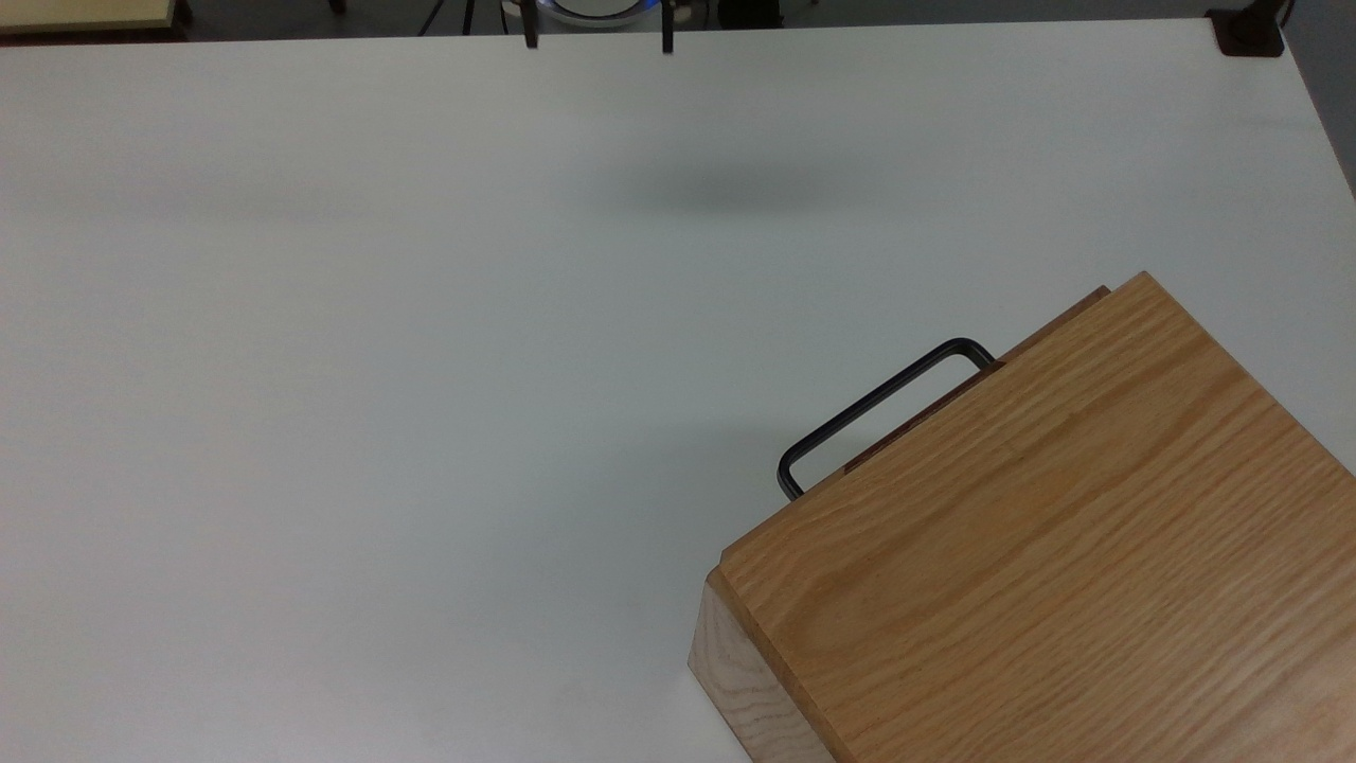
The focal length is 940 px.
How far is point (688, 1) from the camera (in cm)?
61.3
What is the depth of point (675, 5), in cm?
60.9
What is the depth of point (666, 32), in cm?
63.1
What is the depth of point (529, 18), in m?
0.628
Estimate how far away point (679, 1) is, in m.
0.607
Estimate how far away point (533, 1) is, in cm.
63.1
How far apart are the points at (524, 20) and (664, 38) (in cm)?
9.4
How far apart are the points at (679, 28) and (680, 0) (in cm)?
2.7
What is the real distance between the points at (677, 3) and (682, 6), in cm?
0.9
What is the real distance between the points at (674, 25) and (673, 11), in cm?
1.7
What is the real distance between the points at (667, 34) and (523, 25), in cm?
9.8
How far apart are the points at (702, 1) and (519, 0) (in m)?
0.119
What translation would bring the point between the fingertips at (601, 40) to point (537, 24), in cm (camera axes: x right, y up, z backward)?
-4.3, 0.8, 0.8
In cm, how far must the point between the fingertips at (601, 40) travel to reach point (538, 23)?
4.4
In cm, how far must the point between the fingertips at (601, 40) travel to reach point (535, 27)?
4.6
